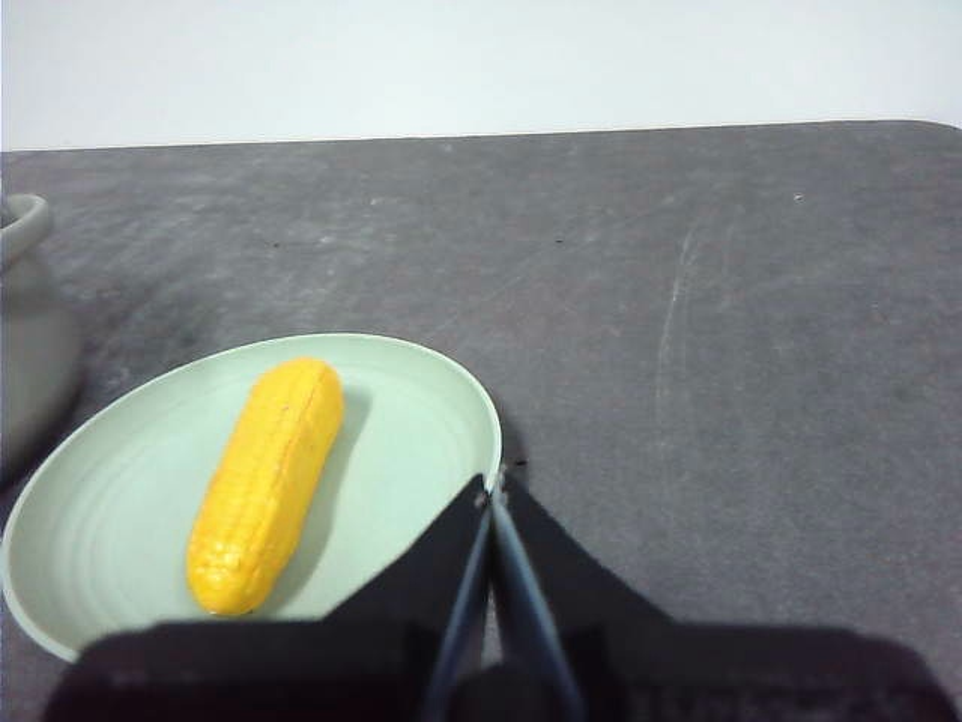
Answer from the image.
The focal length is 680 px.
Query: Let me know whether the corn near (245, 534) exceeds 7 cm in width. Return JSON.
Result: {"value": false}
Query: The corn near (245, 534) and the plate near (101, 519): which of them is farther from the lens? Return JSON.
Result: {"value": "plate"}
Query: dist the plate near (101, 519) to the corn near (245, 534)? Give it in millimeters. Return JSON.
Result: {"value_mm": 98}
